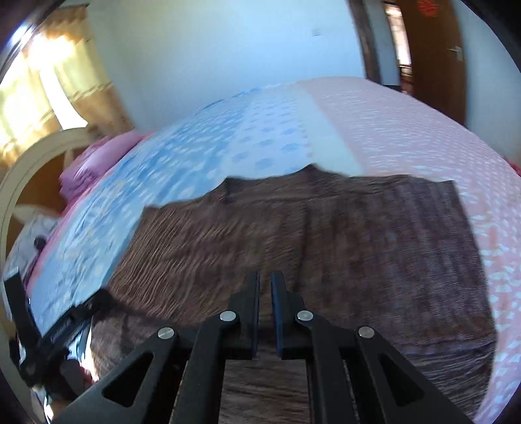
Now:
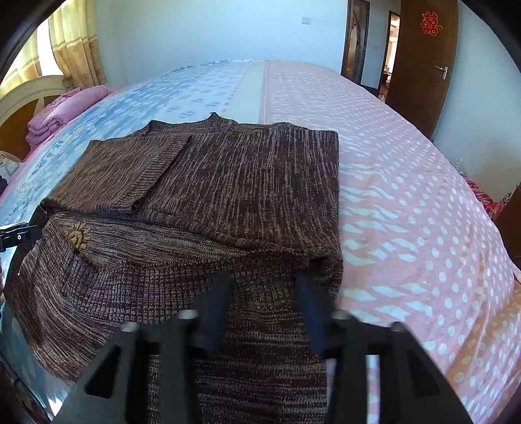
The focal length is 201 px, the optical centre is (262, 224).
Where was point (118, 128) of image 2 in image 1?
[174, 185]
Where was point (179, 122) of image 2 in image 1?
[261, 176]
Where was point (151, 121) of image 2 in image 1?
[227, 179]
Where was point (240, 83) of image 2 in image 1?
[299, 115]
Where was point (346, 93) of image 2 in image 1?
[407, 110]
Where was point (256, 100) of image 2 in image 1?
[337, 137]
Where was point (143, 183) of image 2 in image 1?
hidden
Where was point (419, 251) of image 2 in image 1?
out of view
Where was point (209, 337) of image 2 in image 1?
on the gripper
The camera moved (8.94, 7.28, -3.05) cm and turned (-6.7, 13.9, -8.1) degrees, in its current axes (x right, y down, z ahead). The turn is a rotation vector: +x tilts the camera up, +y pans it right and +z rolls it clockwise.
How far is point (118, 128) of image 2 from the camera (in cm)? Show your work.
Match in image 1: (174, 185)
Lens distortion: too large to triangulate
Depth by eye ≈ 32.0 cm
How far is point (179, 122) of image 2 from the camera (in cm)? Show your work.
Match in image 1: (261, 176)
Lens distortion: too large to triangulate
Depth by eye ≈ 29.3 cm
